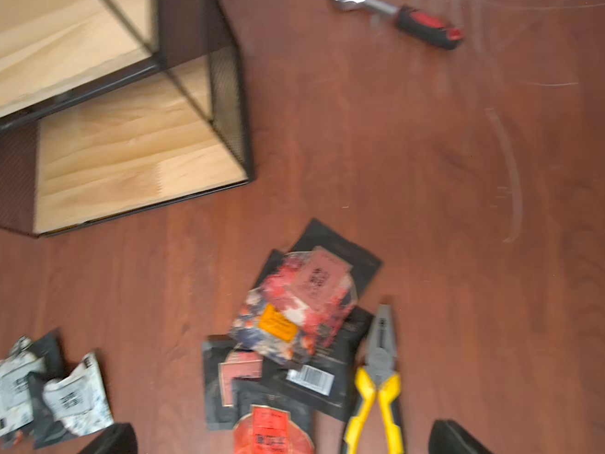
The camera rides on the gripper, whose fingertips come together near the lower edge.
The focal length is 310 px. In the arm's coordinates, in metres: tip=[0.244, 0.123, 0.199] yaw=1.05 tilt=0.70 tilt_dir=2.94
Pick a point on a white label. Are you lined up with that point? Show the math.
White label: at (312, 378)
Where the gripper would land if lowered straight down: (339, 373)
Offset right in the picture ~ -0.023 m
Offset up in the picture ~ -0.004 m
Picture right, in the arm's axes = (cos(yaw), sin(yaw)) = (cos(1.05), sin(1.05)) = (0.498, 0.867)
Picture up, in the arm's axes = (-sin(yaw), cos(yaw)) = (-0.867, 0.498)
Move = offset right * picture right + offset up * picture up = -0.023 * (0.498, 0.867) + (-0.004) * (-0.867, 0.498) = (-0.008, -0.022) m
Target = tip + move = (0.244, 0.123) + (-0.008, -0.022) = (0.236, 0.101) m
Distance to move = sqrt((-0.008)**2 + (-0.022)**2) = 0.023 m
Lined up (within 0.02 m)? 0.023 >= 0.02, so no
